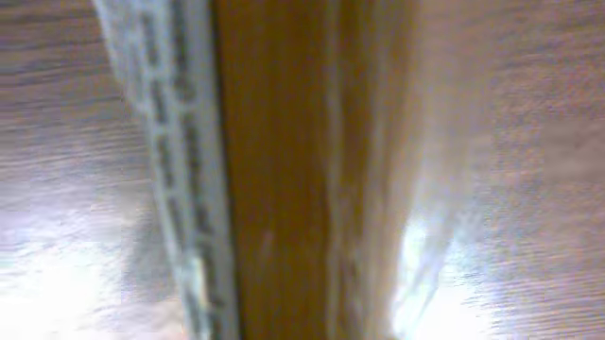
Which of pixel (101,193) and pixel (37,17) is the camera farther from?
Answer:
I think pixel (101,193).
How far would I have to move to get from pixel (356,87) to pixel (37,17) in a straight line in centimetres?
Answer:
Best guess: 8.5 centimeters.
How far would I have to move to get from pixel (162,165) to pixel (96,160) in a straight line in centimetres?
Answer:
Somewhere around 2.1 centimeters.
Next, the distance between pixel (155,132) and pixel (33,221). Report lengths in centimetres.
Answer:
Straight line: 5.8 centimeters.
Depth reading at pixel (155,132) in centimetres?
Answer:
The depth is 8.9 centimeters.
